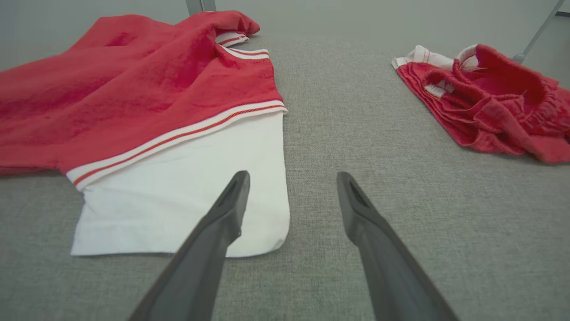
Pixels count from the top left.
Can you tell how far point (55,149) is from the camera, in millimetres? 163
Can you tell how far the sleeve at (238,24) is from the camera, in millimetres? 295
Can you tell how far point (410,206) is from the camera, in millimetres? 145
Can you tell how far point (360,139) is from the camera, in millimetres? 182
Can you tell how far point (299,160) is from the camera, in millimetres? 167
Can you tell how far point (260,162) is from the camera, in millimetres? 163
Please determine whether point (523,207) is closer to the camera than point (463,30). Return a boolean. true
